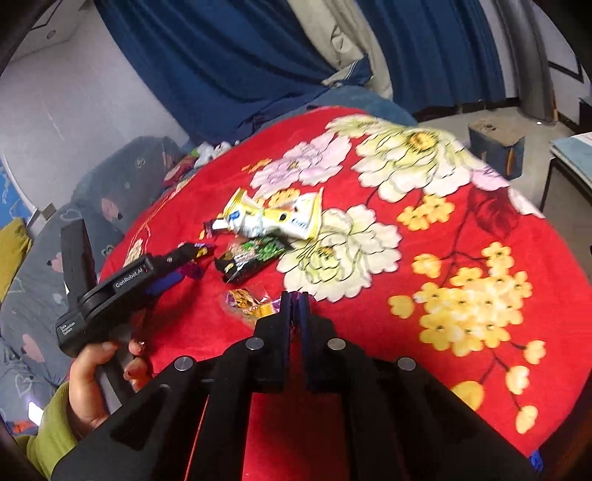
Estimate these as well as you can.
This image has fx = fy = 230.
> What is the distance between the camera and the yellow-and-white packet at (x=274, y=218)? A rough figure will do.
0.22 meters
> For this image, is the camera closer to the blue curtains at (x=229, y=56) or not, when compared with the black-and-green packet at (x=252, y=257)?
No
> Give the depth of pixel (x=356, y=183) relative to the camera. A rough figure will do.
0.23 meters
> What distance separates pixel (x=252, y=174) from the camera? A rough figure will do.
0.39 meters
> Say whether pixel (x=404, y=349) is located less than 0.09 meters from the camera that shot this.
No
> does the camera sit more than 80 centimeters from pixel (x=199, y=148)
Yes
